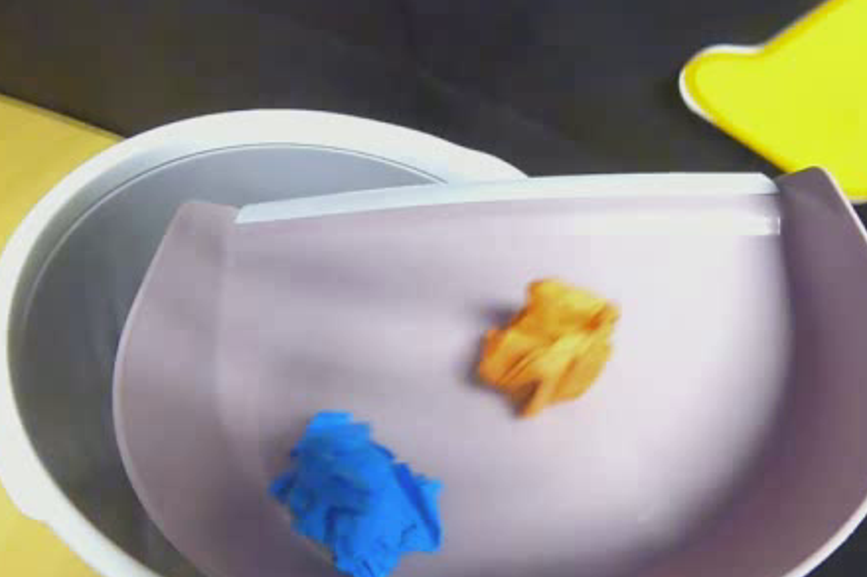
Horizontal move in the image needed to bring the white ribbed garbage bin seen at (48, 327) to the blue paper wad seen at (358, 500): right.
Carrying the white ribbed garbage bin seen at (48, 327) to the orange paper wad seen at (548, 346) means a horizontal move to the right in the frame.
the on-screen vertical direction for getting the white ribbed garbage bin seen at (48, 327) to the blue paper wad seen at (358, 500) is down
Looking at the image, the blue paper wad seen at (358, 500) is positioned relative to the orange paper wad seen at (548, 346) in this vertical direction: down.
